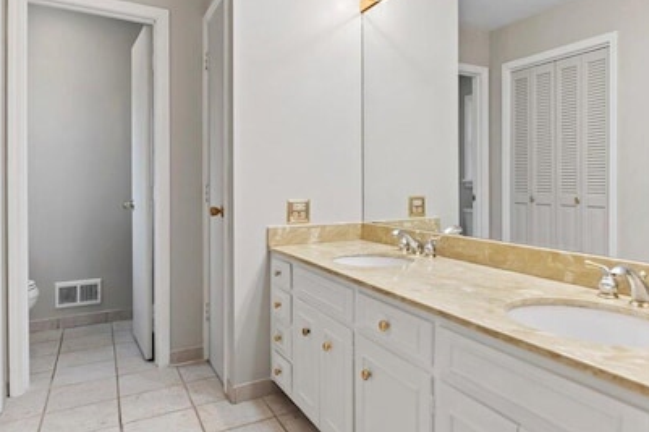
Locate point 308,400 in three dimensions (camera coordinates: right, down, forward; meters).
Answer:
(-0.05, 0.75, 2.00)

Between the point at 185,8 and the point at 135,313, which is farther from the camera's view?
the point at 135,313

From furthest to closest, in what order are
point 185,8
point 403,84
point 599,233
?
point 185,8 → point 403,84 → point 599,233

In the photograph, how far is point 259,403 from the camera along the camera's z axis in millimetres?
2422

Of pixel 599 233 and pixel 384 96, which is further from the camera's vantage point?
pixel 384 96

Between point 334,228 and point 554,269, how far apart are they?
1305mm

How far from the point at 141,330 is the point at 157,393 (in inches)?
27.0

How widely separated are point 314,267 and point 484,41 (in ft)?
3.67

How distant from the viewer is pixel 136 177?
3223mm

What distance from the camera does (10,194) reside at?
2.53m

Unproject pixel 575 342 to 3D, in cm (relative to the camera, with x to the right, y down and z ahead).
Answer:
(51, 25, 90)

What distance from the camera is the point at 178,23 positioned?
9.42ft

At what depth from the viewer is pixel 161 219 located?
2877mm

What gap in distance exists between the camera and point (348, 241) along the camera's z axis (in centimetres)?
258

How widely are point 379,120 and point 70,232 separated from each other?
2600mm

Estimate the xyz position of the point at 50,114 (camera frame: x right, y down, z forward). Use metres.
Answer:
(-1.97, -0.76, 3.66)

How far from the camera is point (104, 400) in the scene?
254cm

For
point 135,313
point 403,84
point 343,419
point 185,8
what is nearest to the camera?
point 343,419

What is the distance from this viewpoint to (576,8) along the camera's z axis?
4.38ft

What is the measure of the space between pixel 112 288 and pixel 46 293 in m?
0.41

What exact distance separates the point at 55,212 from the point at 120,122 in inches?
31.9

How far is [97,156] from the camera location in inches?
150
